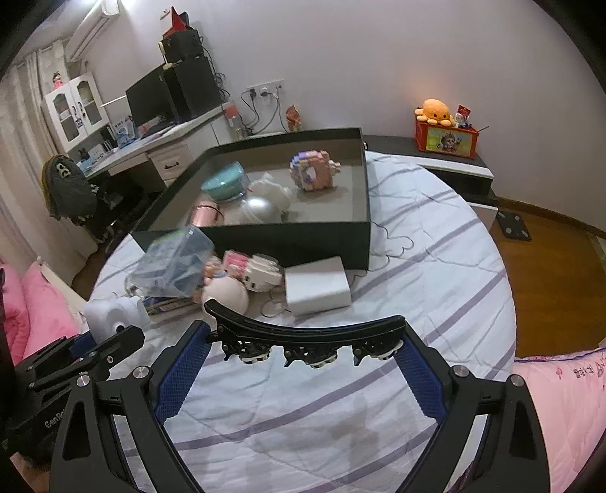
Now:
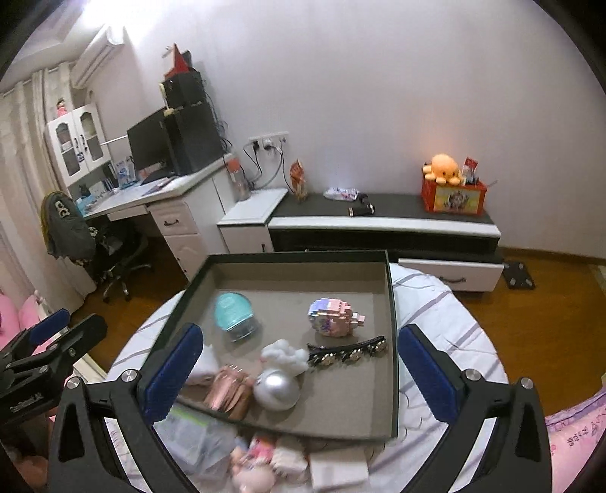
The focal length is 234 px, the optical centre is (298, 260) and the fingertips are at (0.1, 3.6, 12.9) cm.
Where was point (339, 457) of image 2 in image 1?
[316, 269]
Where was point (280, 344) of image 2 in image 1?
[265, 177]
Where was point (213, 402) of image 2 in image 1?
[194, 221]
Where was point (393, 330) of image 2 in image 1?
[366, 178]
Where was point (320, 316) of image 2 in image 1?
[302, 163]
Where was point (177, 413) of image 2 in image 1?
[159, 240]
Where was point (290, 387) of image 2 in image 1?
[271, 209]
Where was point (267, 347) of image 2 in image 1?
[254, 181]
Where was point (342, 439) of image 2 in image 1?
[319, 233]
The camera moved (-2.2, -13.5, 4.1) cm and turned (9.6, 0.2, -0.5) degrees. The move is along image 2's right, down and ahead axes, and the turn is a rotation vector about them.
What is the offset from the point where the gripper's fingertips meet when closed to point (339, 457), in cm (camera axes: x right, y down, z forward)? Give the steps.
Same point in image 1: (316, 269)
Lens distortion: too large to triangulate
Estimated depth ≈ 14.9 cm
Right of the camera ≈ 3.7 cm
Down from the camera ≈ 17.5 cm
Offset = (right, down, depth) - fingertips = (3.7, 17.5, 14.9) - (0.1, 3.6, 12.9) = (3.6, 13.9, 2.0) cm
Would closing now pinch that exact spot? no
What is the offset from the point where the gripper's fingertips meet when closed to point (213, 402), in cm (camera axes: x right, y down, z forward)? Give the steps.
Same point in image 1: (194, 221)
Lens distortion: too large to triangulate
Estimated depth ≈ 18.7 cm
Right of the camera ≈ -8.3 cm
Down from the camera ≈ 13.9 cm
Offset = (right, down, depth) - fingertips = (-8.3, 13.9, 18.7) - (0.1, 3.6, 12.9) = (-8.4, 10.3, 5.8) cm
Would closing now pinch that exact spot? no
